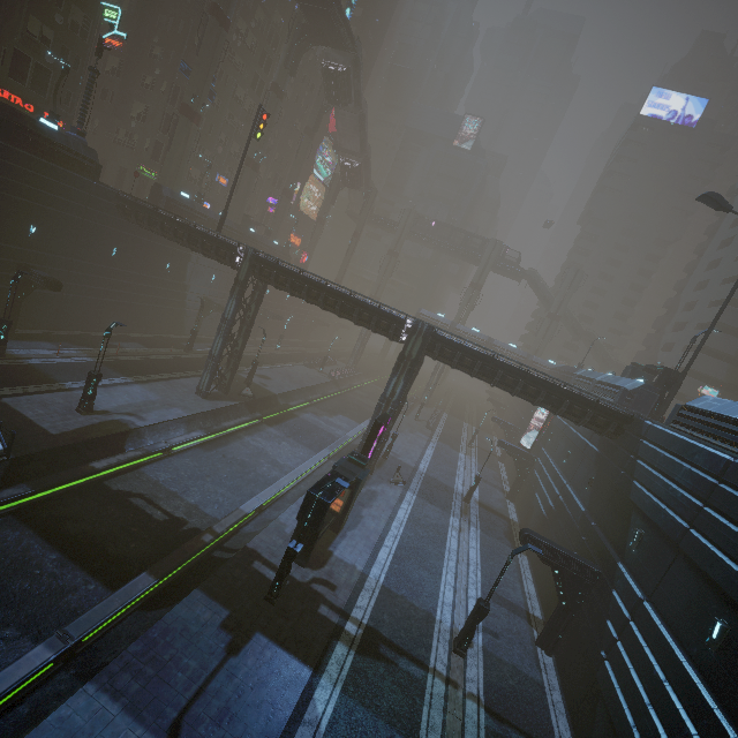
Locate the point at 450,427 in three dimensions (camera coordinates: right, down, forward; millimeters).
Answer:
(11718, 8394, 53188)

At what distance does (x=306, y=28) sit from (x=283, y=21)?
13442 mm

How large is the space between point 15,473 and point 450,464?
1287 inches

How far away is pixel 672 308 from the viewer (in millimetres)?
55938

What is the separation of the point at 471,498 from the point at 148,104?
168ft

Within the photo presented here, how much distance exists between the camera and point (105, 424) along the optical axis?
20438mm

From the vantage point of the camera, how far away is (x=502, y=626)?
18.1 m

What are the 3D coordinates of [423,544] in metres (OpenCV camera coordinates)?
(3.28, 10.52, 22.08)

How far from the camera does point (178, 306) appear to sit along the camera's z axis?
39656 millimetres

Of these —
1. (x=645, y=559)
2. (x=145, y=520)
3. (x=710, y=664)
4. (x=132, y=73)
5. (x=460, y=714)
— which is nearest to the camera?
(x=710, y=664)

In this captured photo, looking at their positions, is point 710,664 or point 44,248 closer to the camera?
point 710,664

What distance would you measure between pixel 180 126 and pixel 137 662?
140 ft

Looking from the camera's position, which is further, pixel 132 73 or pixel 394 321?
pixel 132 73

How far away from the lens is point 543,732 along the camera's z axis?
1366cm

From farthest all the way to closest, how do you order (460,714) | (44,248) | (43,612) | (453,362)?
1. (44,248)
2. (453,362)
3. (460,714)
4. (43,612)

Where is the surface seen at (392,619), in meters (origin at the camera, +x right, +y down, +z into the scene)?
(1.01, 10.72, 15.77)

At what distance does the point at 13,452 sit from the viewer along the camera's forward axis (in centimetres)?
1592

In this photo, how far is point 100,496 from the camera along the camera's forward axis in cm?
1705

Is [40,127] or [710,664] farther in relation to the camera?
[40,127]

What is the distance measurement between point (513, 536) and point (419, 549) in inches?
421

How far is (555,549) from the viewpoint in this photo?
17188mm

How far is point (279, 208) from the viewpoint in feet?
181

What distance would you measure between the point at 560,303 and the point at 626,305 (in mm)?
21408
